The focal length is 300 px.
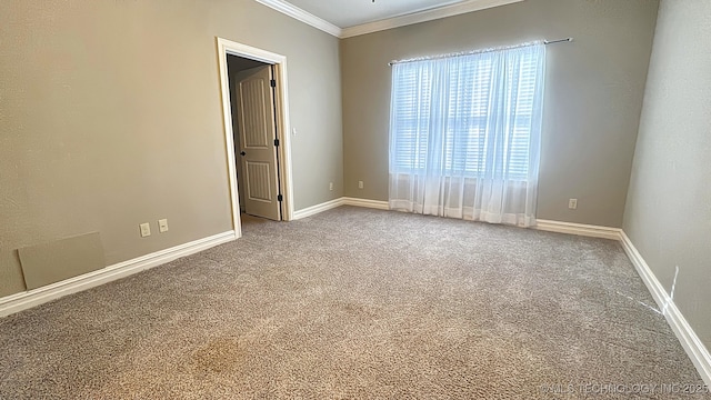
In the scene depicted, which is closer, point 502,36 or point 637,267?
point 637,267

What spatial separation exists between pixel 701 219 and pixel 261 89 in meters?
4.18

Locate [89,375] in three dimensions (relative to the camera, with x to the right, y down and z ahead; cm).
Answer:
(-128, 84, 145)

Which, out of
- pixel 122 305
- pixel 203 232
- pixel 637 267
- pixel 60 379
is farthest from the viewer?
pixel 203 232

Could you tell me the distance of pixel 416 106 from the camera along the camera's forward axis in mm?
4227

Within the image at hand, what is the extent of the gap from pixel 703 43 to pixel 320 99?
3778 millimetres

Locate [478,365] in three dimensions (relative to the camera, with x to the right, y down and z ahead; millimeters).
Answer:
(607, 816, 1494)

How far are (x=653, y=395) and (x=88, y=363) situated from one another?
265 centimetres

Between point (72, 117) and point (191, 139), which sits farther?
point (191, 139)

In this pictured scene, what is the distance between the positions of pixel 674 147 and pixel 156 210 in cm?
411

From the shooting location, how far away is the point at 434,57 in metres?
3.98

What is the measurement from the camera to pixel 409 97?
14.0ft

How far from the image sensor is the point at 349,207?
4.97m

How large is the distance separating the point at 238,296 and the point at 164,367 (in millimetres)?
708

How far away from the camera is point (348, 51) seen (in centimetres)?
471

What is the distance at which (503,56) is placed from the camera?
354 centimetres

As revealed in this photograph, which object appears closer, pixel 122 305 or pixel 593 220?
pixel 122 305

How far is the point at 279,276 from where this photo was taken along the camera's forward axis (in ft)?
8.21

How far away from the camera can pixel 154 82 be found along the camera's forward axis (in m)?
2.63

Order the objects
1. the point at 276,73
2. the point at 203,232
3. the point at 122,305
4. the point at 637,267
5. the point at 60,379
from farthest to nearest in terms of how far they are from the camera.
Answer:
the point at 276,73 → the point at 203,232 → the point at 637,267 → the point at 122,305 → the point at 60,379

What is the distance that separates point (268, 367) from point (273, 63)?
347cm

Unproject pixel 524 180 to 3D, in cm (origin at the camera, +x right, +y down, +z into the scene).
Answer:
(205, -24, 366)

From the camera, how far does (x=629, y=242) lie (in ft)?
9.49
